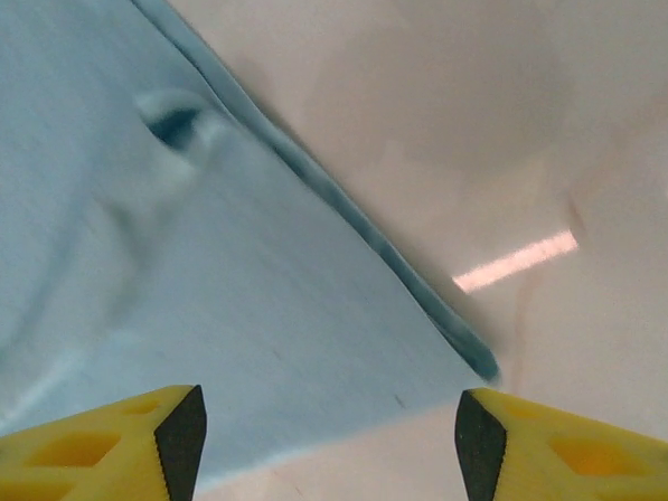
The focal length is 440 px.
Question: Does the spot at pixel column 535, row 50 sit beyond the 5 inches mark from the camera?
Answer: no

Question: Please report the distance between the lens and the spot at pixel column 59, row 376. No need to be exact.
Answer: 8 inches

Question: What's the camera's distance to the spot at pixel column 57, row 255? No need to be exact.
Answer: 6 inches

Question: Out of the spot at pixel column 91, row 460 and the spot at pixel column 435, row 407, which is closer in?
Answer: the spot at pixel column 91, row 460

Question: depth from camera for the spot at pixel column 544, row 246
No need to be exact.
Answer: 5 inches

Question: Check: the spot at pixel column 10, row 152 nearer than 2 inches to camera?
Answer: no

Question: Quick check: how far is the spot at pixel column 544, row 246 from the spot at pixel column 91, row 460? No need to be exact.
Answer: 4 inches

